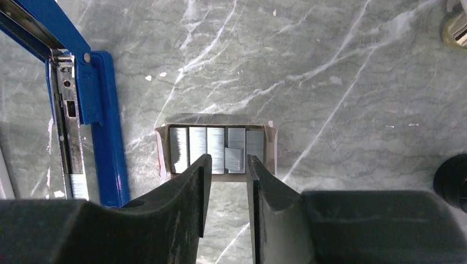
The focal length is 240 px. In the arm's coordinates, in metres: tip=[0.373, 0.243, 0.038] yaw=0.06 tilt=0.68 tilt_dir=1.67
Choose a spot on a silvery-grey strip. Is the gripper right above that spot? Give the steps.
Silvery-grey strip: pixel (216, 145)
Where the gripper would land: (231, 150)
Error right in the image ≈ -0.011 m
Error up in the image ≈ 0.005 m
Image right, in the arm's axes = (cos(yaw), sin(yaw)) = (cos(0.06), sin(0.06)) = (0.998, 0.060)
Image up, in the arm's axes = (-sin(yaw), cos(yaw)) = (-0.060, 0.998)
Move = error right × image right + error up × image up = -0.011 × (0.998, 0.060) + 0.005 × (-0.060, 0.998) = (-0.011, 0.004) m
New position = tip + move = (0.373, 0.243) + (-0.011, 0.004) = (0.362, 0.247) m
Distance to move = √((-0.011)² + 0.004²) = 0.012 m
Lined up (within 0.02 m)? 0.012 < 0.02, so yes
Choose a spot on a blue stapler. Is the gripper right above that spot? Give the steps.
Blue stapler: pixel (36, 24)
Where the gripper would land: (231, 150)
Error right in the image ≈ -0.096 m
Error up in the image ≈ 0.077 m
Image right, in the arm's axes = (cos(yaw), sin(yaw)) = (cos(0.06), sin(0.06)) = (0.998, 0.060)
Image up, in the arm's axes = (-sin(yaw), cos(yaw)) = (-0.060, 0.998)
Move = error right × image right + error up × image up = -0.096 × (0.998, 0.060) + 0.077 × (-0.060, 0.998) = (-0.100, 0.071) m
New position = tip + move = (0.373, 0.243) + (-0.100, 0.071) = (0.273, 0.314) m
Distance to move = √((-0.100)² + 0.071²) = 0.123 m
Lined up (within 0.02 m)? 0.123 ≥ 0.02, so no
